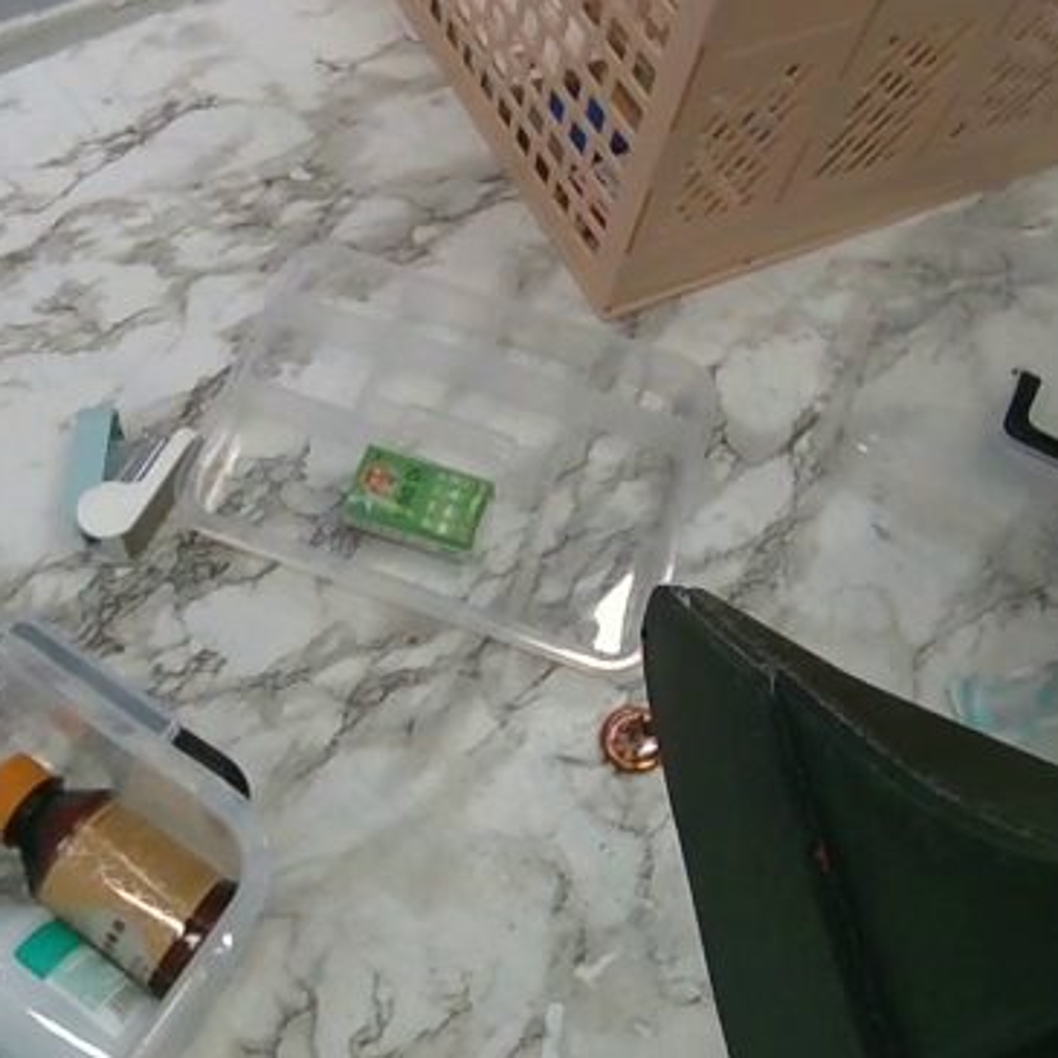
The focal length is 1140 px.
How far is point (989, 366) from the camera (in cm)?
54.4
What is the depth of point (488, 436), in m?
0.502
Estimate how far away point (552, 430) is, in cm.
51.7
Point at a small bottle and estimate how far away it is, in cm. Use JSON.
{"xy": [108, 871], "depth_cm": 37.9}
